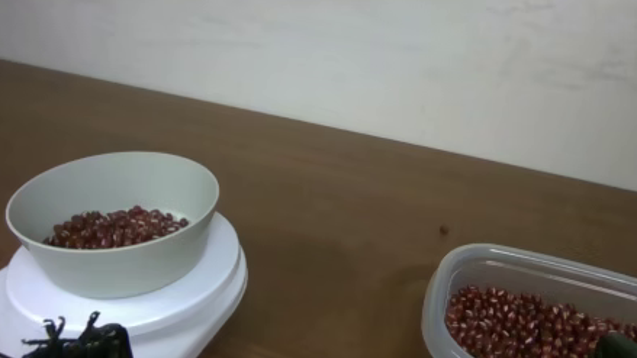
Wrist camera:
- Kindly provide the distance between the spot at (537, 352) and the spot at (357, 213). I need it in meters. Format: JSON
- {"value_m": 0.238}
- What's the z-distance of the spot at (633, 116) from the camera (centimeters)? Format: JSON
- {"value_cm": 52.1}
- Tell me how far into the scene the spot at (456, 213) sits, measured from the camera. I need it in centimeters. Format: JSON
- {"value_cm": 48.2}
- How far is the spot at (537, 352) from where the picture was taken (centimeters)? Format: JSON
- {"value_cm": 25.8}
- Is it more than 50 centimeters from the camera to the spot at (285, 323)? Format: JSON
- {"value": false}
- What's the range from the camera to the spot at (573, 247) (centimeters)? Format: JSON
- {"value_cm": 44.0}
